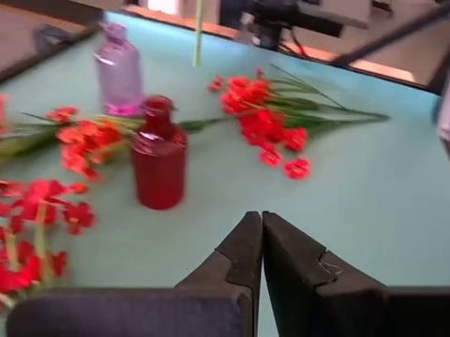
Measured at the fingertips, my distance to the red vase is 21.0 cm.
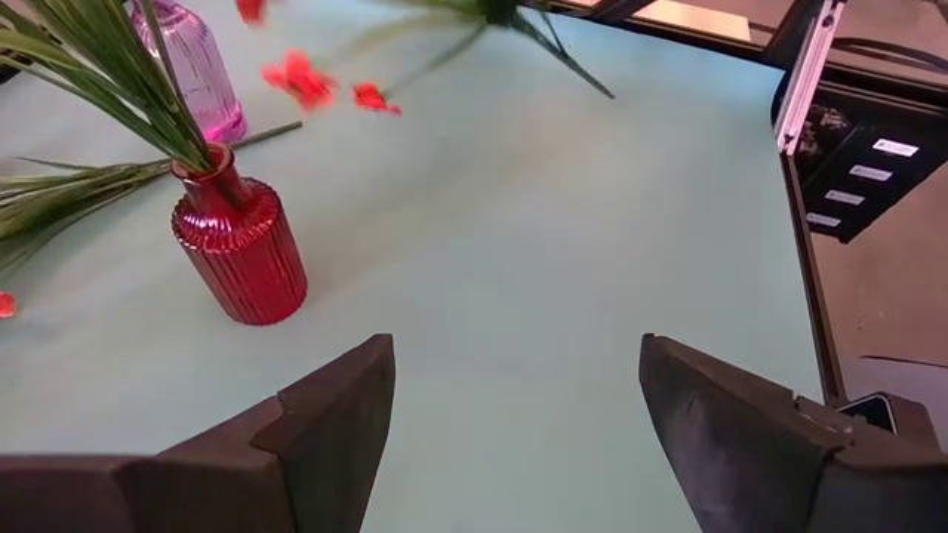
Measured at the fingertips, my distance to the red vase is 21.3 cm.
